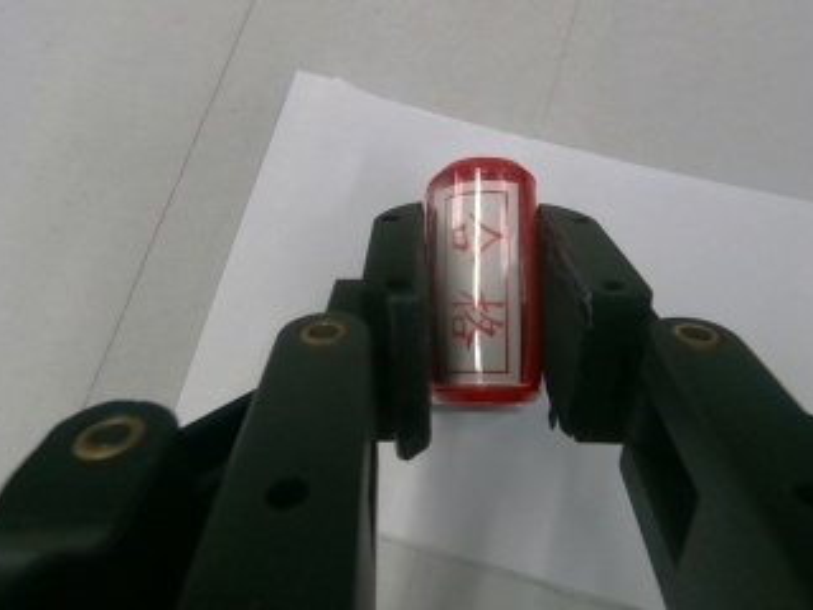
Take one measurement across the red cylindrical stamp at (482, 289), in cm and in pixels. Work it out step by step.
True size ≈ 4.6 cm
Edges: (480, 158), (484, 402)
Apparent size = √((484 - 480)² + (402 - 158)²) = 244 px
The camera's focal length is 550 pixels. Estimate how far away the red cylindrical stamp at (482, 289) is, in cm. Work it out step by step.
Distance from the camera = focal length × true size / apparent size = 550 × 4.6 / 244 = 10.4 cm
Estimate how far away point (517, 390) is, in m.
0.102
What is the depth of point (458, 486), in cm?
12.8
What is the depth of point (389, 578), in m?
0.130
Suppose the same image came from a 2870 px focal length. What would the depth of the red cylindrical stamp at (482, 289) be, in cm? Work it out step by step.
Distance from the camera = focal length × true size / apparent size = 2870 × 4.6 / 244 = 54.1 cm
